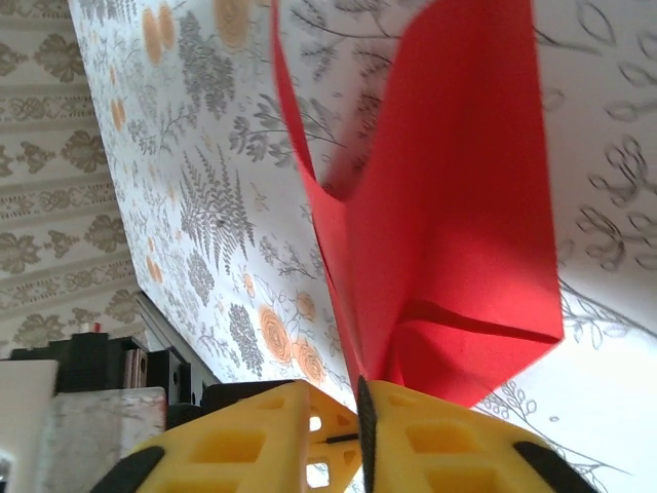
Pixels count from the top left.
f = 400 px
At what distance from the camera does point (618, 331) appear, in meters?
About 0.097 m from the camera.
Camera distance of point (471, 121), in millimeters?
111 mm, roughly.
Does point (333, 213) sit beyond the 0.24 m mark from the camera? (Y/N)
N
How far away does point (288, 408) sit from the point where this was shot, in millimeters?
Roughly 75 mm from the viewpoint.
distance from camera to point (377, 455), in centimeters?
The camera is 6.6 cm from point (377, 455).
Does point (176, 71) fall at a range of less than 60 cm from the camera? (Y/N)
Y
